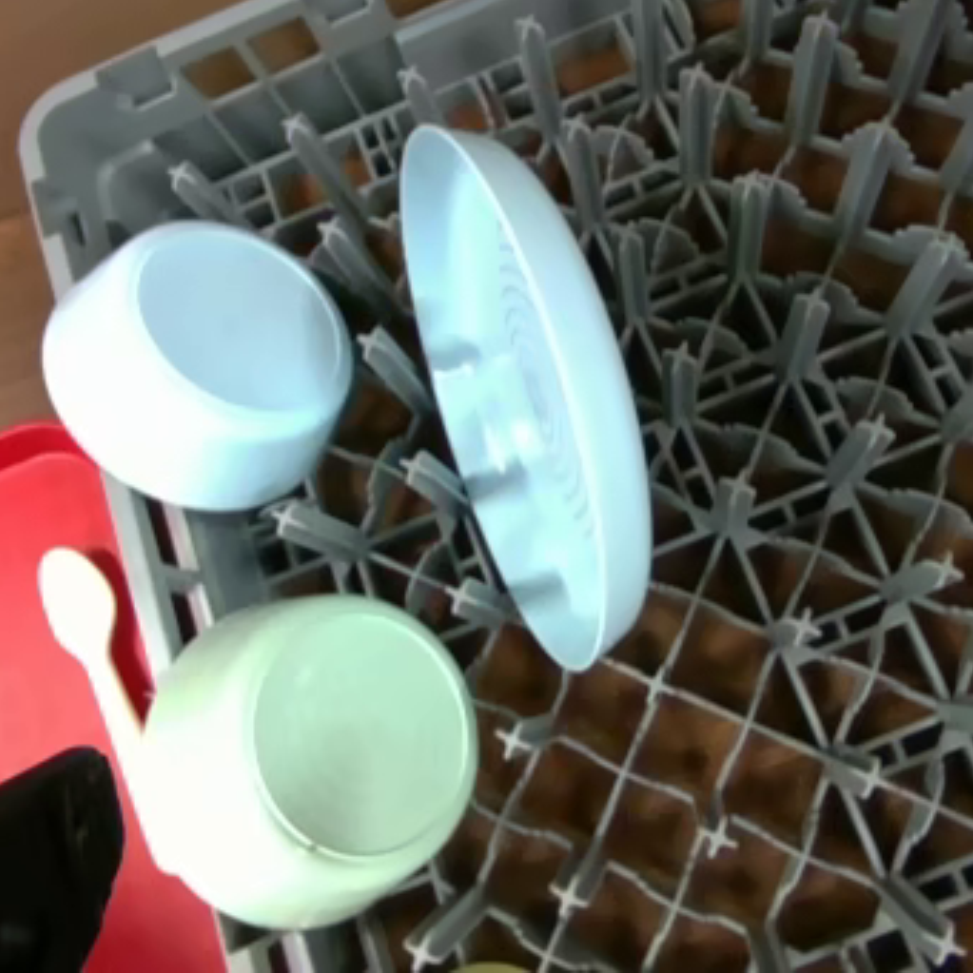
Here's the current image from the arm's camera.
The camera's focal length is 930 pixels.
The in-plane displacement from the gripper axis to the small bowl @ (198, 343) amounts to 13.3 centimeters to the left and 3.1 centimeters down.
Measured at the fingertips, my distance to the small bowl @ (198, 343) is 28.6 centimeters.
